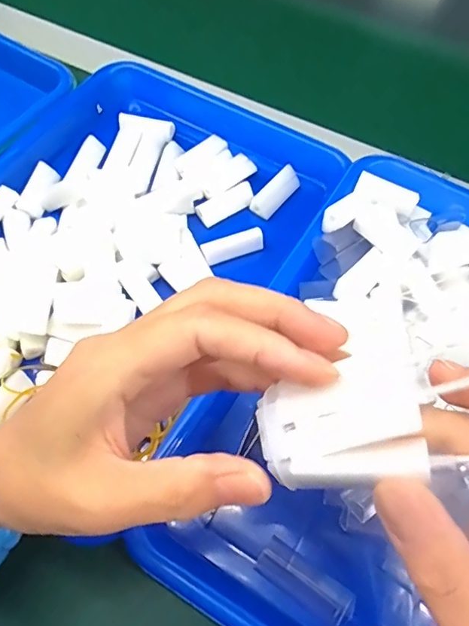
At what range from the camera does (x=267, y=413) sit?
17.4 cm

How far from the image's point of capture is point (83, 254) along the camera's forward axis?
343 millimetres

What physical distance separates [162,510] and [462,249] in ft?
0.889

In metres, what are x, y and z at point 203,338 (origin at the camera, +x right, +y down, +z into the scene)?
(-0.010, 0.008, 0.160)

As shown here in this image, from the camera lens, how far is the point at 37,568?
264 millimetres

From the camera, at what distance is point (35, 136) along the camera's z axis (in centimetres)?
40.0

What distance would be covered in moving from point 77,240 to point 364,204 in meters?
0.207

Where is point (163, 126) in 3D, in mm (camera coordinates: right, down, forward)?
(-60, -157, 413)

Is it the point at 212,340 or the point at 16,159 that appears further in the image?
the point at 16,159

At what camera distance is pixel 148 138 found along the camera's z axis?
0.411 m

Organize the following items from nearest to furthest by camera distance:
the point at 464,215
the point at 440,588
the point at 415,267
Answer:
the point at 440,588 → the point at 415,267 → the point at 464,215

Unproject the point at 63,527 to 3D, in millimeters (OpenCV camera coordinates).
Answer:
(-60, 75, 169)

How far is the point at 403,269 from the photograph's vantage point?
0.329 metres

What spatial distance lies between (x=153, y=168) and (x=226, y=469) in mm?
297

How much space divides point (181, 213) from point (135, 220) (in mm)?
36

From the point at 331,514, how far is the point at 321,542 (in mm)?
16

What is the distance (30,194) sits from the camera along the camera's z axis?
14.86 inches

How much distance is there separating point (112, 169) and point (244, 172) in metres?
0.107

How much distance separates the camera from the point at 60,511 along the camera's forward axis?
167mm

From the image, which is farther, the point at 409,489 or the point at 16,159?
the point at 16,159

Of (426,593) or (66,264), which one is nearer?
(426,593)

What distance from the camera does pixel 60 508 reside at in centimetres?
16.7

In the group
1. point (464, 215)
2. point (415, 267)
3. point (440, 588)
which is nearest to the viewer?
point (440, 588)
